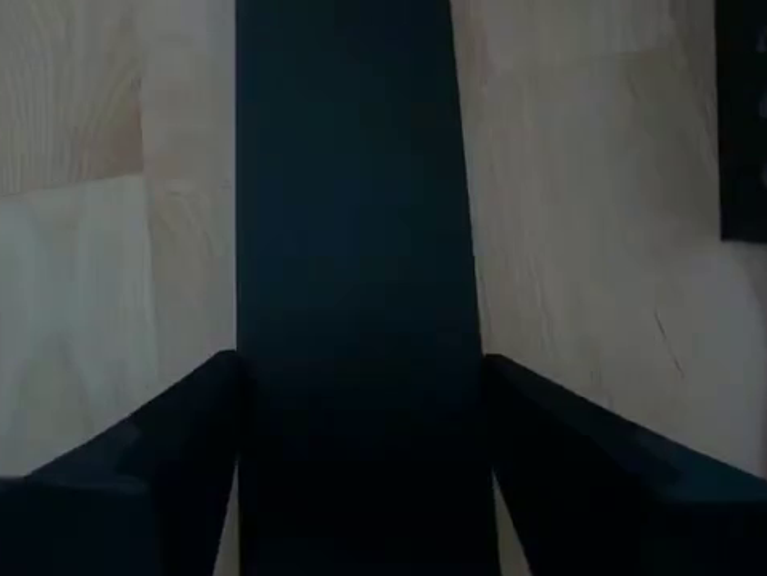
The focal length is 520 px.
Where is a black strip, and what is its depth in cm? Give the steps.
Pixel: (366, 496)
Edges: (239, 289), (473, 285)
Apparent span = sqrt((473 - 239)^2 + (289 - 285)^2) = 234 px
True span: about 4.6 cm
Depth = focal length * true span / apparent span = 520 * 4.6 / 234 = 10.2 cm
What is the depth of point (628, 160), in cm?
10.8
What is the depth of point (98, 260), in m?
0.110
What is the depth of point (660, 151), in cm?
10.8
